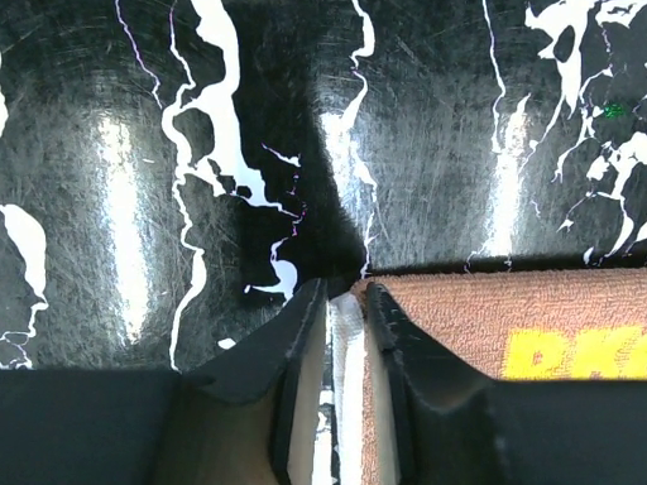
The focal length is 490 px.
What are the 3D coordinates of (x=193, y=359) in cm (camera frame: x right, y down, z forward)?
(-4.0, 3.6, 15.5)

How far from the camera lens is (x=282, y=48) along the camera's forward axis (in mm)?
126

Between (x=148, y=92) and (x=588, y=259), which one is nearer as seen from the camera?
(x=148, y=92)

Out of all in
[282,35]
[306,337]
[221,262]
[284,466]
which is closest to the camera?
[284,466]

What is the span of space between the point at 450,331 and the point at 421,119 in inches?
2.62

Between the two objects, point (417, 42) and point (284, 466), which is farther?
point (417, 42)

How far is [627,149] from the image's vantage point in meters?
0.151

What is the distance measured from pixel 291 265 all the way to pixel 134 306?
1.84 inches

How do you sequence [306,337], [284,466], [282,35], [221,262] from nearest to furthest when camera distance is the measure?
[284,466]
[306,337]
[282,35]
[221,262]

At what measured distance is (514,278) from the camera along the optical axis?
0.519 feet

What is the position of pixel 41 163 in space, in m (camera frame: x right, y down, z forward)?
(-0.071, -0.020, 0.127)

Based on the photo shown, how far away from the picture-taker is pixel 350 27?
0.126 metres

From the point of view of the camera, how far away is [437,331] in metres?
0.154

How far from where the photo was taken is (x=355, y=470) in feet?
0.558

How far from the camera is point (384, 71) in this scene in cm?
13.2

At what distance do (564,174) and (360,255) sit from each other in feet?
0.228

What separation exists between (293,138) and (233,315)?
57mm

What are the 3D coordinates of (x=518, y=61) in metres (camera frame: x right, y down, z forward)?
(0.056, -0.052, 0.136)

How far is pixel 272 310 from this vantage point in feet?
0.502

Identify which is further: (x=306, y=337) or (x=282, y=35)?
(x=282, y=35)

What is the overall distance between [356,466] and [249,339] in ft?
0.313

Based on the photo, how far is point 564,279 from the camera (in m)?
0.159

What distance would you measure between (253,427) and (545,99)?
5.23 inches
